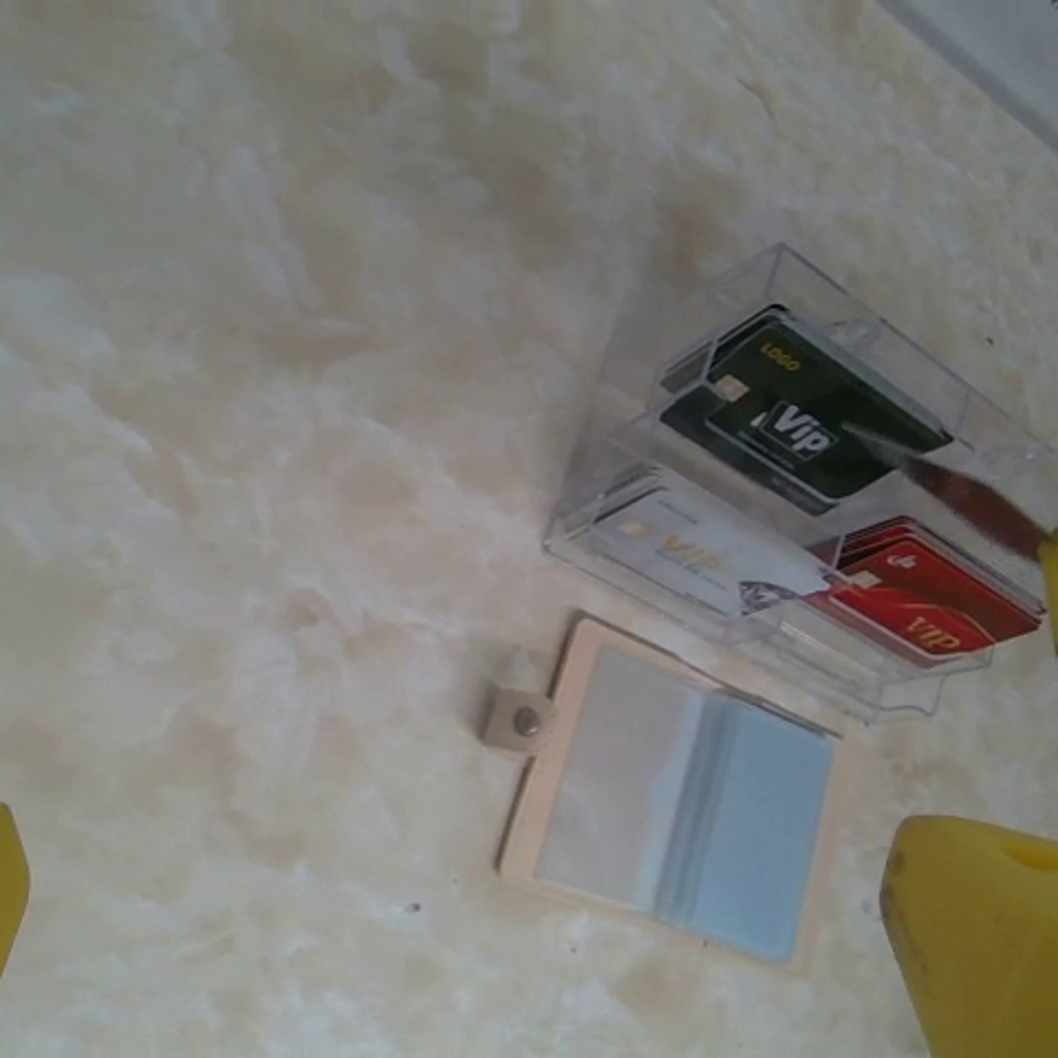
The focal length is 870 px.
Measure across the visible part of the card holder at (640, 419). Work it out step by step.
Physical size ~ 21.0 cm
Edges: (605, 359), (1034, 629)
Apparent size = sqrt((1034 - 605)**2 + (629 - 359)**2) = 507 px
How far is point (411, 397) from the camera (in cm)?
33.1
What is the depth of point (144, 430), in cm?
28.7
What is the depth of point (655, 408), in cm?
31.5
